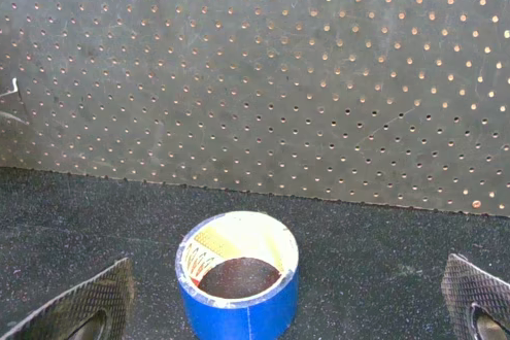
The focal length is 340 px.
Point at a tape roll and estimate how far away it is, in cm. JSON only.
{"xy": [239, 235], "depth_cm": 27.9}
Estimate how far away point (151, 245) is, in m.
0.315
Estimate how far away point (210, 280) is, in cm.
27.5
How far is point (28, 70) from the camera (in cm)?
37.4
